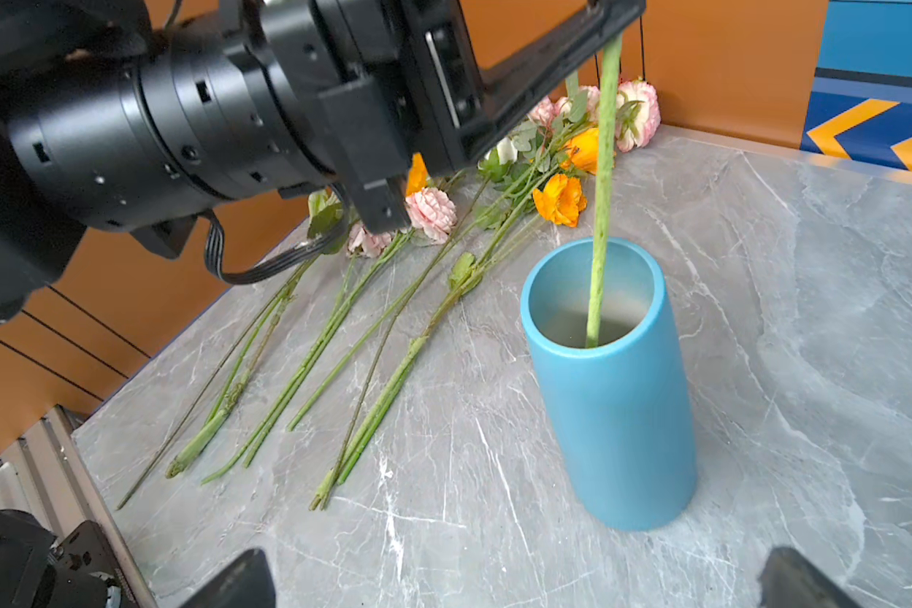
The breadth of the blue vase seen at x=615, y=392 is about 7.4 centimeters.
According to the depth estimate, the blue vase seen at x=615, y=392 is 23.3 centimeters from the camera.
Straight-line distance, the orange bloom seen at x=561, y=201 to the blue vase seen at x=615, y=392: 36.1 centimeters.
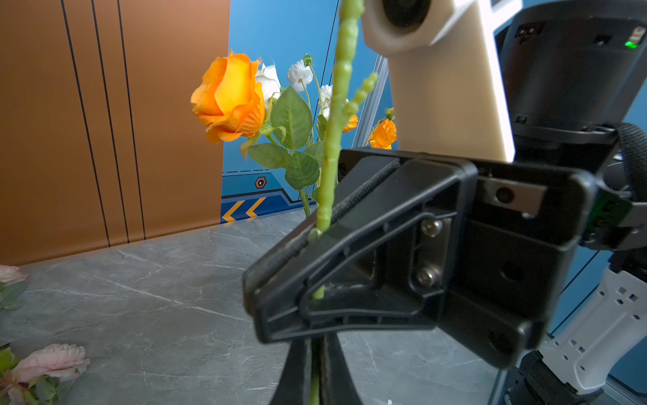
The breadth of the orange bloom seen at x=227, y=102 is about 5.9 centimeters.
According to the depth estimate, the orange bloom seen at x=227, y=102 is 17.5 centimeters from the camera.
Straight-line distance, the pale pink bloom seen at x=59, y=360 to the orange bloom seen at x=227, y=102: 41.4 centimeters.
